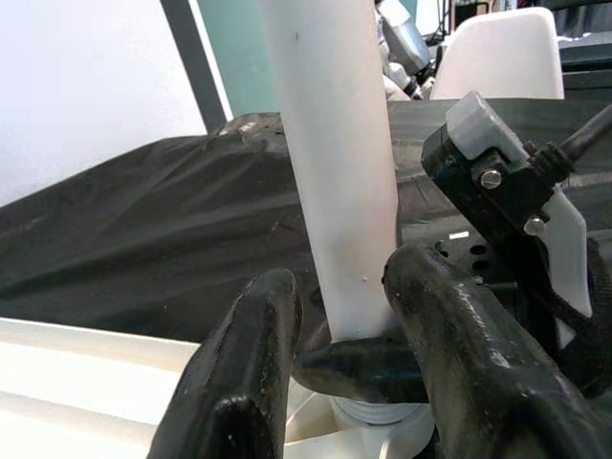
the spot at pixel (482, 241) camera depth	13 cm
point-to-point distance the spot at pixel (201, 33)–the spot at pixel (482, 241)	78 cm
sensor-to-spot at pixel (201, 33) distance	75 cm
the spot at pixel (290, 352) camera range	8 cm
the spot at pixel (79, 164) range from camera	59 cm
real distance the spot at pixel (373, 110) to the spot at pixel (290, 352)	7 cm
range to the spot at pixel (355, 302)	13 cm
